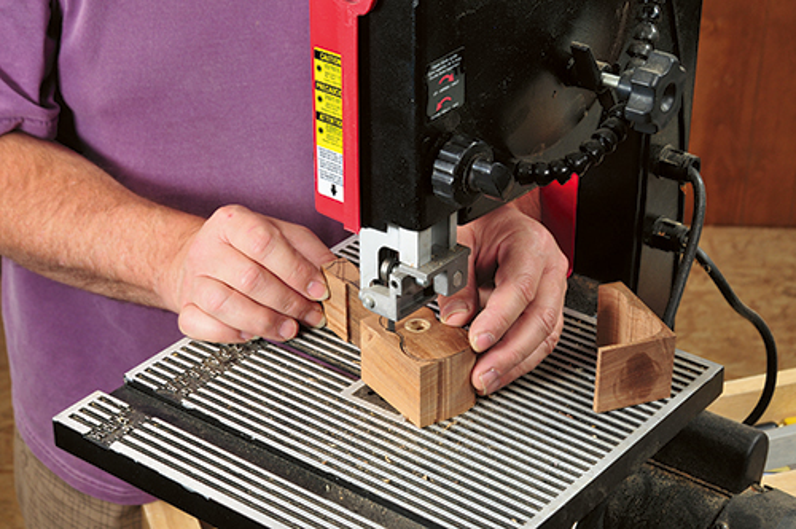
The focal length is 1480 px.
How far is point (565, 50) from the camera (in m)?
0.929
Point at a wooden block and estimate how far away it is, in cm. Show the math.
Location: (631, 351)
Edges: (620, 282), (636, 403)
Size in pixels = sqrt((636 - 620)**2 + (403 - 282)**2) = 122 px
Actual size ~ 8.2 cm
Depth = focal length * actual size / size in pixels = 1480 * 8.2 / 122 = 99.5 cm
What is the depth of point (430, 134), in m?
0.872
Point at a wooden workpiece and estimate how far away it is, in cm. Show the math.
Location: (403, 352)
Edges: (323, 271), (468, 408)
Size in pixels = sqrt((468 - 323)**2 + (408 - 271)**2) = 199 px
Actual size ~ 13.3 cm
Depth = focal length * actual size / size in pixels = 1480 * 13.3 / 199 = 98.9 cm
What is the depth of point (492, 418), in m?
0.996
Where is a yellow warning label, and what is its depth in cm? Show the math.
Location: (328, 123)
Edges: (325, 50), (331, 198)
Size in pixels = sqrt((331 - 325)**2 + (198 - 50)**2) = 148 px
Actual size ~ 9.0 cm
Depth = focal length * actual size / size in pixels = 1480 * 9.0 / 148 = 90.0 cm
